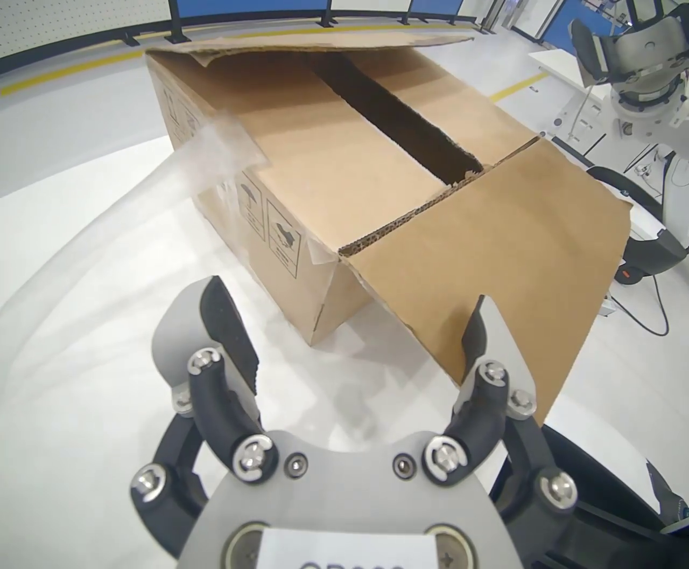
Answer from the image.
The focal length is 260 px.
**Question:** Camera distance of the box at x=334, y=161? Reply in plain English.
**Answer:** 6.6in or so.

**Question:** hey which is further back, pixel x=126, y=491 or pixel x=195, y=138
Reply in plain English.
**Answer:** Pixel x=126, y=491, it's more distant.

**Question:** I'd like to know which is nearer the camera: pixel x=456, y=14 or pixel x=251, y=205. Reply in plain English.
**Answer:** It's pixel x=251, y=205.

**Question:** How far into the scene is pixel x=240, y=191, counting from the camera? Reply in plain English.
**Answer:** Pixel x=240, y=191 sits about 6.9in away.

